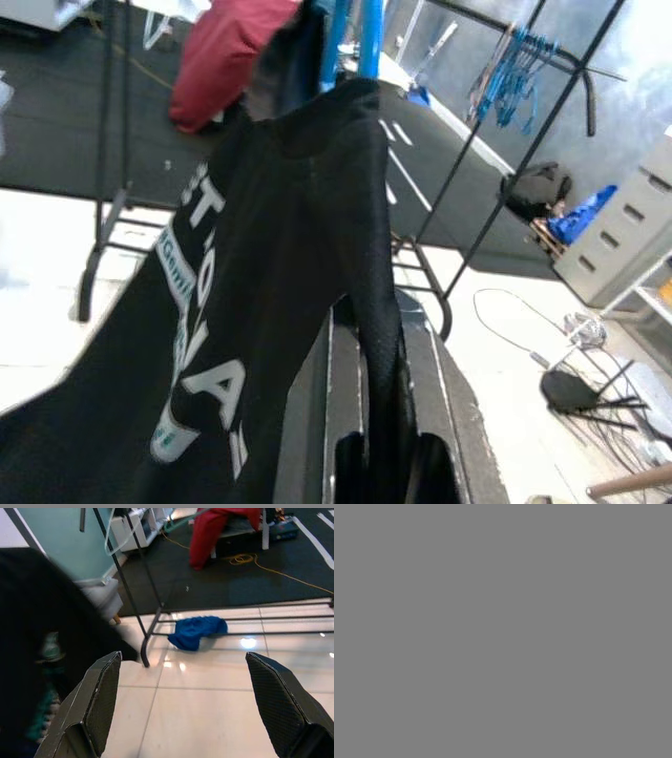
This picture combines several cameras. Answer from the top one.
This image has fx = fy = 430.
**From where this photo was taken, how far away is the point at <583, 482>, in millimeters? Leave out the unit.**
1162

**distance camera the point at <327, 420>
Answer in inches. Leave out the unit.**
2.5

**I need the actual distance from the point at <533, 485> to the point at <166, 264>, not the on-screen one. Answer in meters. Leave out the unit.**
1.202

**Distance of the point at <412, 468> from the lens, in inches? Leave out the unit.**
2.5

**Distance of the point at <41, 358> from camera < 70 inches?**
yes

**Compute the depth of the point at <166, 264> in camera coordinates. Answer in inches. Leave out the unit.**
10.0

